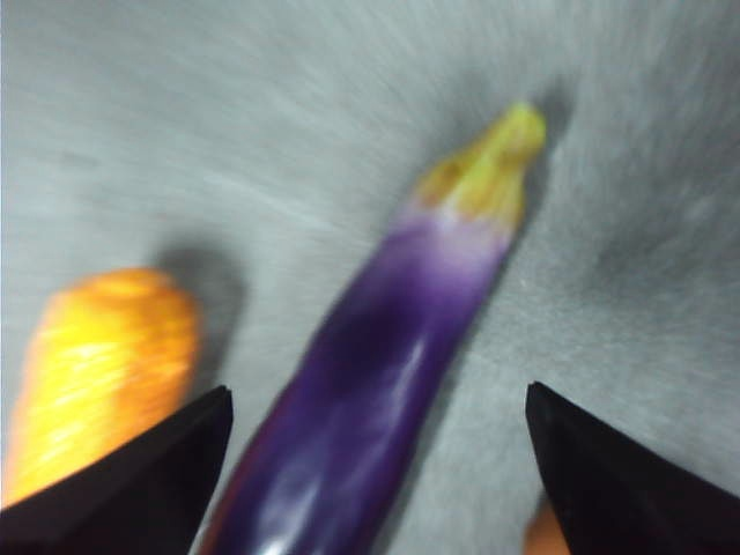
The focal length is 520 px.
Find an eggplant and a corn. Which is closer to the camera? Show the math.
Eggplant: at (370, 393), depth ~ 13.2 cm
Corn: at (94, 359), depth ~ 15.7 cm
Compare the depths: 13.2 < 15.7
Closer to the camera: eggplant
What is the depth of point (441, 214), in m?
0.139
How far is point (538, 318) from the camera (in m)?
0.168
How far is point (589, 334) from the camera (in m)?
0.165
